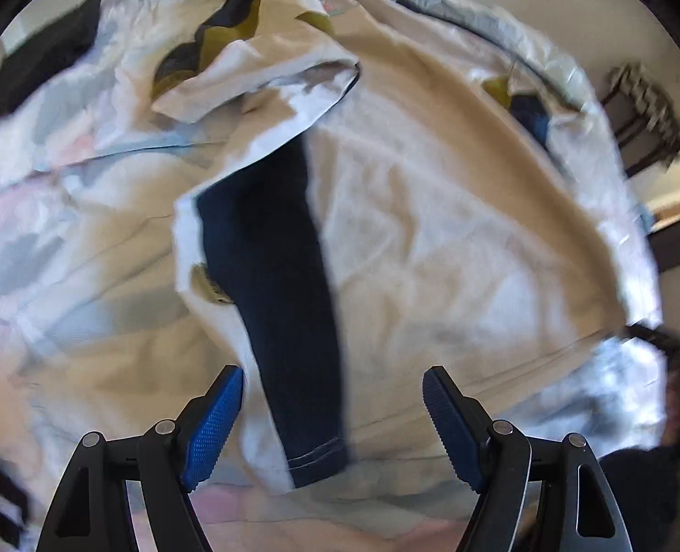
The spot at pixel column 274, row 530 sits 12.9 cm from the camera.
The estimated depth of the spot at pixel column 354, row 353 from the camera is 17.3 cm.
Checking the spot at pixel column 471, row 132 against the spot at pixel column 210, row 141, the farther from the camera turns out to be the spot at pixel column 471, row 132.
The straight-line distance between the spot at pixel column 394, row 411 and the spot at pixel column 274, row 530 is 12.2 cm.
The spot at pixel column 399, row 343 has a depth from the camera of 17.9 cm.
